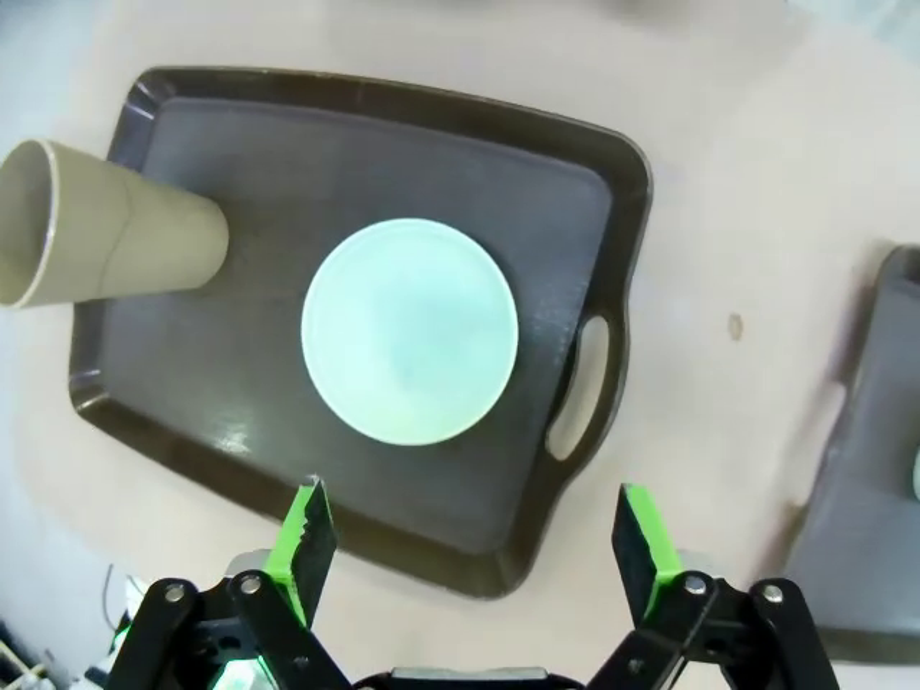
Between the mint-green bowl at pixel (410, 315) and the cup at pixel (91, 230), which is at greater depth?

The mint-green bowl is more distant.

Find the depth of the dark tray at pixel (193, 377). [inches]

I'd say 13.7 in.

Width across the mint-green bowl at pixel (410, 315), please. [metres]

Just about 0.115 m.

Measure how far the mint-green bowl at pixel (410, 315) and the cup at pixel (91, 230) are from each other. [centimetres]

About 17.5 cm, straight-line.

